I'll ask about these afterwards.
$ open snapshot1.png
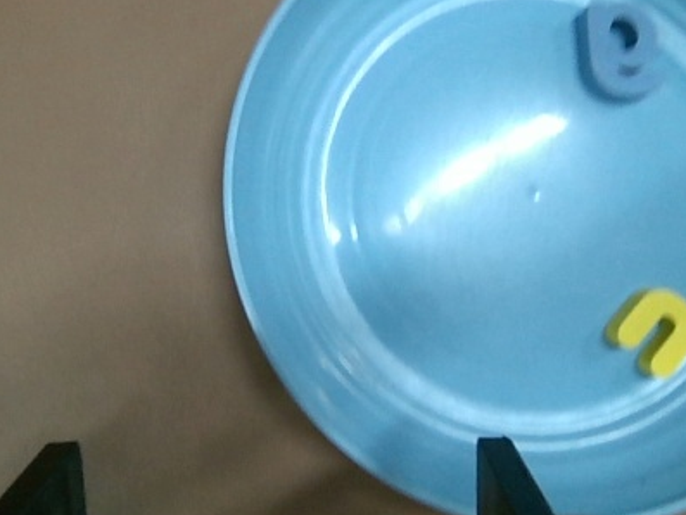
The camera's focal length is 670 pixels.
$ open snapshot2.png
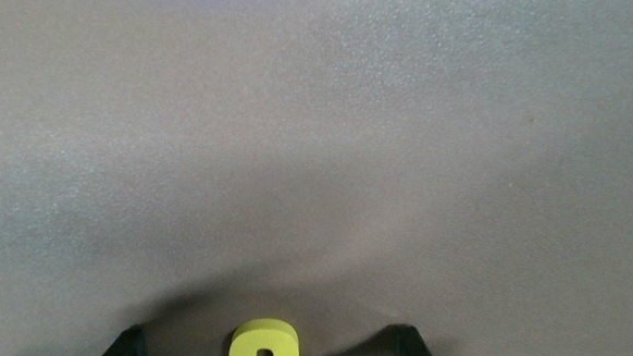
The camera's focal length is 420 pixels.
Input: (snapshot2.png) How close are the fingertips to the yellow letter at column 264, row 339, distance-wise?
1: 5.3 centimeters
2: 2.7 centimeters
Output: 2
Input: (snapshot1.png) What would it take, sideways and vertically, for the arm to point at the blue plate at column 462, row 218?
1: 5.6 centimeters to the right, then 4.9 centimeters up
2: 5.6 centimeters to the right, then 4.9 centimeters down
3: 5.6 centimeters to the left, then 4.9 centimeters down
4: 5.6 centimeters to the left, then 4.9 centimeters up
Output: 1
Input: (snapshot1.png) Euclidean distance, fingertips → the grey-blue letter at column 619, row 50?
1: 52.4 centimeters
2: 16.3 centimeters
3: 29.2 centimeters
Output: 2
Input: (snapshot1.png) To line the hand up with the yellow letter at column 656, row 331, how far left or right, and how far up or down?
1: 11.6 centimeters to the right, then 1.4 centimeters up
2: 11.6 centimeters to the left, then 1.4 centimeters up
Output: 1
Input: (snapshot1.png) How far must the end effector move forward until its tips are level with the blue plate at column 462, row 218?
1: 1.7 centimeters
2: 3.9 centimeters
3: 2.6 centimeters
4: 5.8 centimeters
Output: 4
